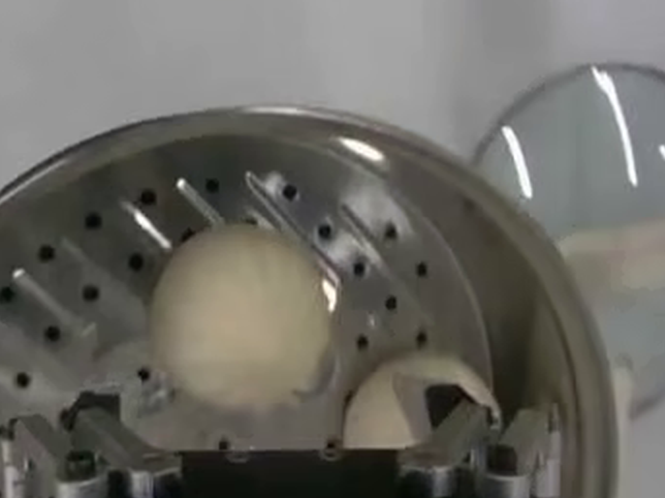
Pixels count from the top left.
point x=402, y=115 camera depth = 18.5 inches
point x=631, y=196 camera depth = 21.9 inches
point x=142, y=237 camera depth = 10.2 inches
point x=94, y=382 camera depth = 10.1 inches
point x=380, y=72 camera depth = 18.1 inches
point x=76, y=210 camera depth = 9.7 inches
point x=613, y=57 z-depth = 21.0 inches
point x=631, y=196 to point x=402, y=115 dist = 8.5 inches
